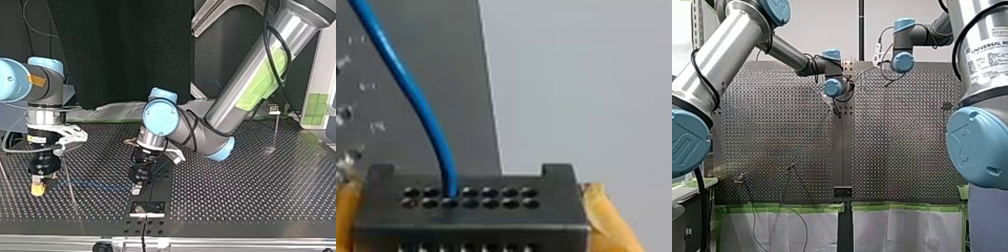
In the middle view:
the surface at (559, 9) vs the surface at (666, 87), which is further away -> surface at (666, 87)
Who is nearer to the camera, the surface at (666, 123) or the surface at (563, 91)? -> surface at (563, 91)
What's the camera's distance to the surface at (660, 29)? In centimetres, please. No need to be exact. Just the number. -> 98
What's the camera's distance to the surface at (401, 106)? In centimetres, please. No need to be exact. Just the number. -> 26
At what distance from the camera does the surface at (584, 74) appear? In centimetres, please. No need to be exact. Just the number. -> 95
